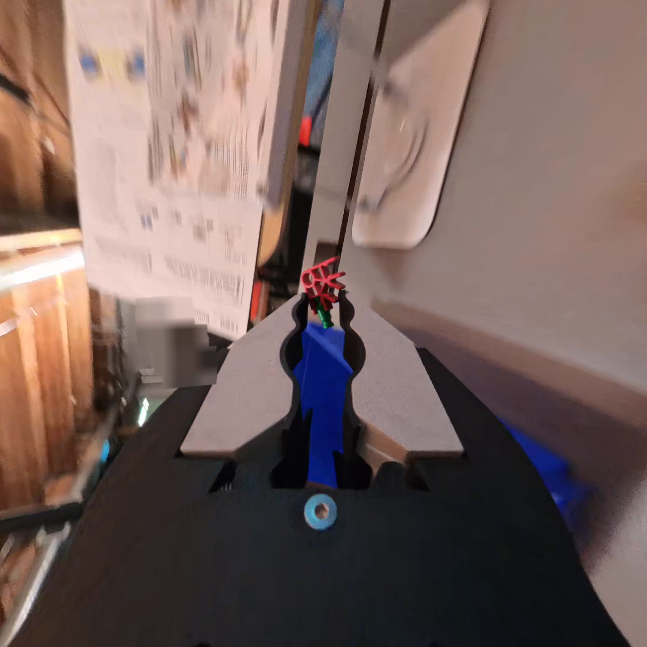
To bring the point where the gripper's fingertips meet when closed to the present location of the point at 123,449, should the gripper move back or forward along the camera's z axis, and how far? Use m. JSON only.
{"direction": "back", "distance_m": 0.089}

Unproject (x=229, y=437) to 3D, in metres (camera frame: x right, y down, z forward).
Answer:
(-0.023, 0.028, 0.066)

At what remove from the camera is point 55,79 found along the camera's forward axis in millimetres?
4236

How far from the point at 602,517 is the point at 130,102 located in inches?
21.17

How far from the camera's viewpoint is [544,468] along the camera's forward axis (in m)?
0.162

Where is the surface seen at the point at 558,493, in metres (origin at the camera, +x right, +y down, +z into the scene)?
(0.123, 0.089, 0.143)

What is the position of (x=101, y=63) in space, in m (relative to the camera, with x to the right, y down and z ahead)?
(-0.243, -0.285, 0.298)

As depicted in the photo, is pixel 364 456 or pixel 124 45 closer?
pixel 364 456

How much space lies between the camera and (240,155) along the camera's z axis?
25.5 cm

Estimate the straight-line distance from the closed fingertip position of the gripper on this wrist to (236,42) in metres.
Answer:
0.261

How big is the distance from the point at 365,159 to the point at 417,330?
27.7cm

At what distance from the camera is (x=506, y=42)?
0.760 ft

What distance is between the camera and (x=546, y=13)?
20.5 cm

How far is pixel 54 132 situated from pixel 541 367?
6940mm

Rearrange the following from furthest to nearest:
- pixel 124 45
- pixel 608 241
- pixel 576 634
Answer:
pixel 124 45, pixel 608 241, pixel 576 634

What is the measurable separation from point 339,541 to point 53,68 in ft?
23.293

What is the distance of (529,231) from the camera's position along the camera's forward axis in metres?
0.209

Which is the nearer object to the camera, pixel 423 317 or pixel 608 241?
pixel 608 241

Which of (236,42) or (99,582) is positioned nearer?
(99,582)

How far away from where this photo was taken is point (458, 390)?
0.258 ft

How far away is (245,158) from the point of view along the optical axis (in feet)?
0.830

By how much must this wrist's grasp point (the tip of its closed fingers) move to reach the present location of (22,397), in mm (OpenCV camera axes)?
(-4147, 1031, 3591)

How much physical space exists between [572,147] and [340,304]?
20.9 centimetres

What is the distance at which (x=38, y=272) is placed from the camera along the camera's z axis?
309.0 cm

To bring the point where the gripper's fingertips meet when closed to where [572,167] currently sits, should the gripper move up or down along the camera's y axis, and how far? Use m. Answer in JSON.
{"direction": "up", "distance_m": 0.092}

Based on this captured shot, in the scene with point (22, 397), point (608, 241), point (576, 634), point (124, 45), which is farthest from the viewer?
point (22, 397)

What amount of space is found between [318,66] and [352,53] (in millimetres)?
3212
